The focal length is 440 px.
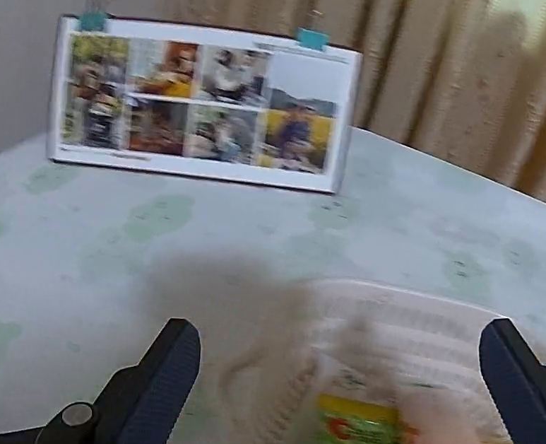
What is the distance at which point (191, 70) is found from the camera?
375 millimetres

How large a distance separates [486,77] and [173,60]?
28.04 inches

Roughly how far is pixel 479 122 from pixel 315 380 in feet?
2.725

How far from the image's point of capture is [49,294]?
0.270m

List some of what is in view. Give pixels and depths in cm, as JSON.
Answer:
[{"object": "white basket", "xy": [265, 366], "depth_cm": 18.0}, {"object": "pale pink packet", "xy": [444, 441], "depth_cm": 18.2}, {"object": "photo card", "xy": [203, 102], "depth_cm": 38.6}]

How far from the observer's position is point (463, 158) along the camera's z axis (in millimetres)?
910

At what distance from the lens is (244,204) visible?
38.9 centimetres

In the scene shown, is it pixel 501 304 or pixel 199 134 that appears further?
pixel 199 134

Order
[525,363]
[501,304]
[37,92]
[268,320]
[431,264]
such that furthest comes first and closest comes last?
[37,92] → [431,264] → [501,304] → [268,320] → [525,363]

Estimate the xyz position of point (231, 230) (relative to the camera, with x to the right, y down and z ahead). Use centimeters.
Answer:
(-3.4, 0.7, 35.8)

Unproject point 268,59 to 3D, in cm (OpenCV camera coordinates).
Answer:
(-0.7, -14.7, 37.5)

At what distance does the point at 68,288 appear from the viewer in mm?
277

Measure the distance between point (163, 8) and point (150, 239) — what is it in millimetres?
955

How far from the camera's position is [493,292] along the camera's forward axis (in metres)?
0.338

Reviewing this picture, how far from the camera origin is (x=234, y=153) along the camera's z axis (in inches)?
15.89

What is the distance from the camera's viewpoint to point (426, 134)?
85.2 centimetres

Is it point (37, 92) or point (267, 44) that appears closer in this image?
point (267, 44)

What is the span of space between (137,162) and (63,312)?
7.13 inches
